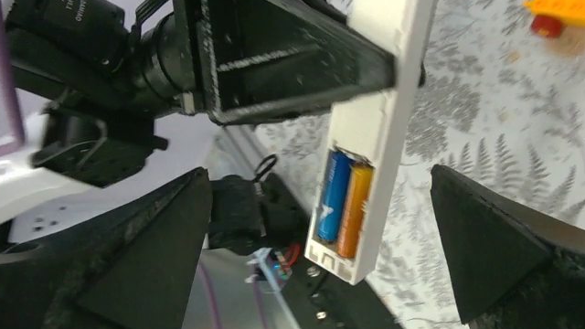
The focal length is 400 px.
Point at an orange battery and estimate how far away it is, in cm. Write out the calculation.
Pixel: (360, 181)
Endpoints: (345, 256), (364, 164)
Size in pixels = sqrt((364 - 345)^2 + (256 - 164)^2) = 94 px
True size ≈ 4.3 cm
Depth = focal length * true size / size in pixels = 400 * 4.3 / 94 = 18.3 cm
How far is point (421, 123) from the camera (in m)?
0.473
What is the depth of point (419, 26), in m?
0.156
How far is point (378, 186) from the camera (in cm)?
17.1
